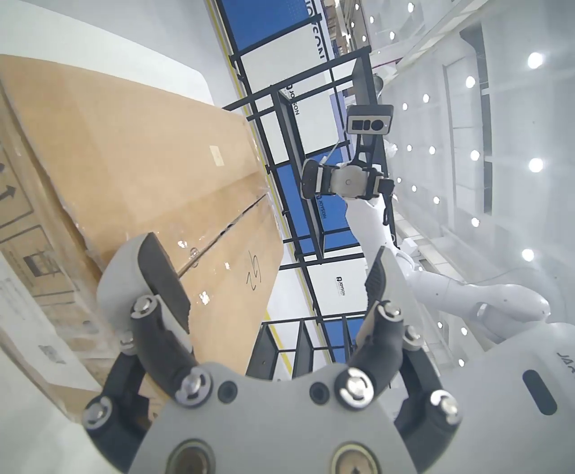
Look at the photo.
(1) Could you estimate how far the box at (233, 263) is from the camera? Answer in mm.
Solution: 213 mm
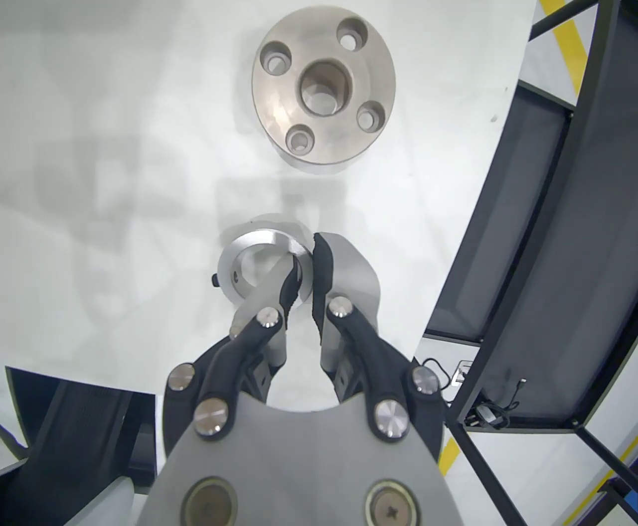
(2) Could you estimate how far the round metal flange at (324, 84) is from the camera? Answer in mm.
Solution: 104 mm
